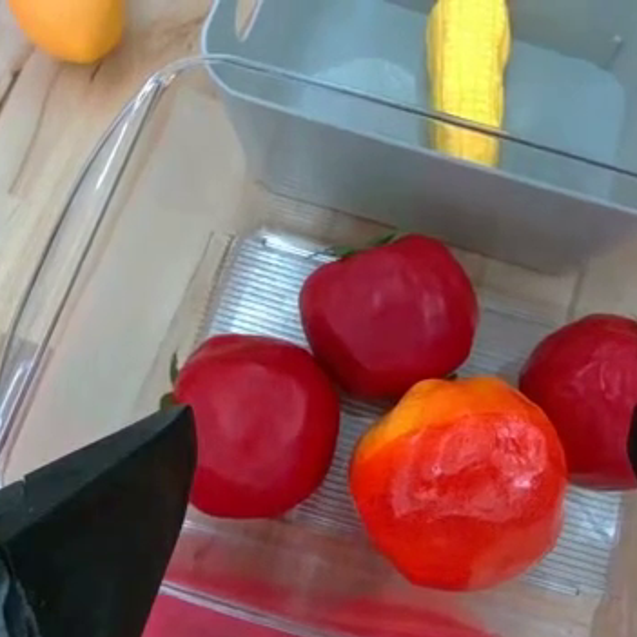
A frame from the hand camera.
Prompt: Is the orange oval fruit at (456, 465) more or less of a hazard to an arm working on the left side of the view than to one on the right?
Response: less

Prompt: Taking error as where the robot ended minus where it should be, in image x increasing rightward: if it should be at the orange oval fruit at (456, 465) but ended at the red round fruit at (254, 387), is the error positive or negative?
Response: negative

